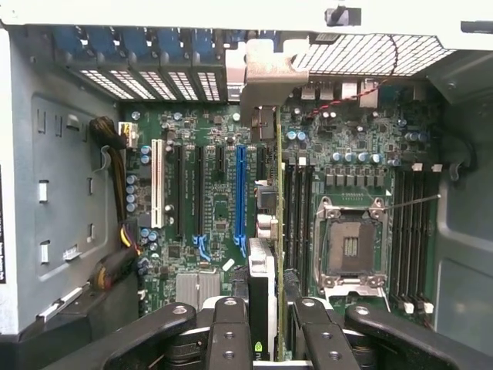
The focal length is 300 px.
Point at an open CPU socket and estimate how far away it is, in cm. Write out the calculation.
Location: (350, 247)
Endpoints: (348, 293), (351, 207)
Span in pixels = √((351 − 348)² + (293 − 207)²) = 86 px
True span ≈ 8.7 cm
Depth = focal length × true span ÷ span in pixels = 300 × 8.7 ÷ 86 = 30.3 cm
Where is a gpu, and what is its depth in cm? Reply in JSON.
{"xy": [263, 271], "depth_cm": 13.1}
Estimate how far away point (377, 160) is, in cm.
30.4
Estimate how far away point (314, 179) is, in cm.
31.0
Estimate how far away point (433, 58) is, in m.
0.23
